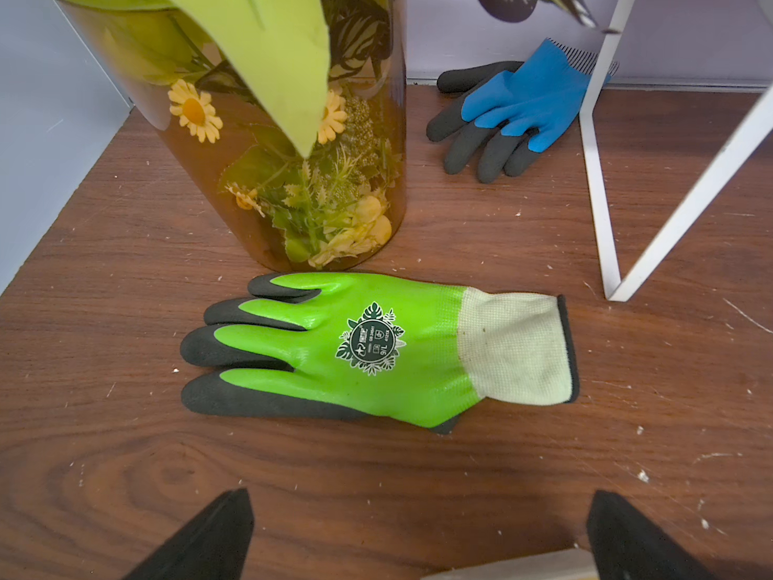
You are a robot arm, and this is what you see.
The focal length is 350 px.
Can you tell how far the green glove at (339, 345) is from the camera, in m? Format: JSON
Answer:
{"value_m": 0.219}
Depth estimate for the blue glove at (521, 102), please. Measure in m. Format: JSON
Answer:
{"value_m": 0.317}
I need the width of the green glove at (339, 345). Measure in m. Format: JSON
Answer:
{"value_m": 0.087}
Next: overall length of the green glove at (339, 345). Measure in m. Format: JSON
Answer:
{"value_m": 0.239}
